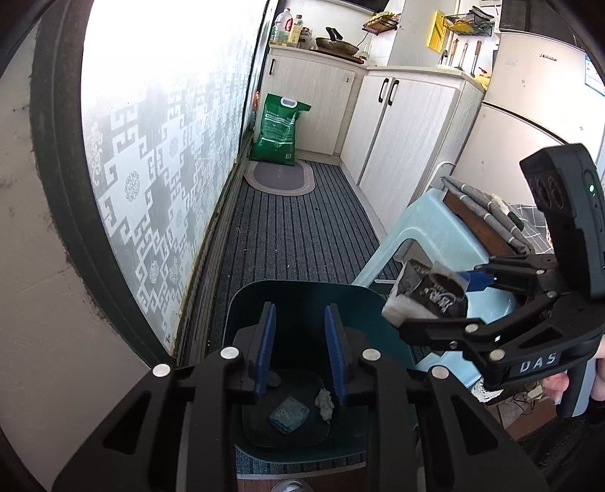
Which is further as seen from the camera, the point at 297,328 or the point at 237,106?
the point at 237,106

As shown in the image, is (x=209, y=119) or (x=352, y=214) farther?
(x=352, y=214)

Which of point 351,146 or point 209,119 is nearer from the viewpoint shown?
point 209,119

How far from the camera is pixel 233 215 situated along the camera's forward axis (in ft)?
2.821

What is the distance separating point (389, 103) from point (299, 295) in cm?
96.3

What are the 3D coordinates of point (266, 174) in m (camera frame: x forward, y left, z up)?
(1.170, 0.179, 0.400)

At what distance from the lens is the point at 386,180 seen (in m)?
0.872

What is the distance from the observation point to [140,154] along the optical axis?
0.171m

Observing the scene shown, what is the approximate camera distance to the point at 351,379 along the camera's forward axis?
0.071 metres

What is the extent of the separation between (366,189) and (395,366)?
1082 millimetres

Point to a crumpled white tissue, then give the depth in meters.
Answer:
(324, 403), 0.409 meters

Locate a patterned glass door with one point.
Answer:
(151,151)

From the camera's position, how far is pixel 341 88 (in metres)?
1.137

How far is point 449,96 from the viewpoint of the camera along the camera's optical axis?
47.3 cm

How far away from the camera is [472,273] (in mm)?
152

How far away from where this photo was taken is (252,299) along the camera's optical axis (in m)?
0.300

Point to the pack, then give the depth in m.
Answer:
(431,298), 0.122 m

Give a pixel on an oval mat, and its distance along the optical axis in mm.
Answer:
(280, 177), 1175 mm

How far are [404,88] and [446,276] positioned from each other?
957 millimetres

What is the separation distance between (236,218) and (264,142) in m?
0.620

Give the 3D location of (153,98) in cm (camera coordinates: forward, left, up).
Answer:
(15.8, 14.5, 15.0)

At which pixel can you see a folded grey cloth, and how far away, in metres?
[487, 211], 0.188 metres

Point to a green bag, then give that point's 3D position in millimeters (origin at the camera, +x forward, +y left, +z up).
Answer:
(278, 130), at (1204, 128, 688)
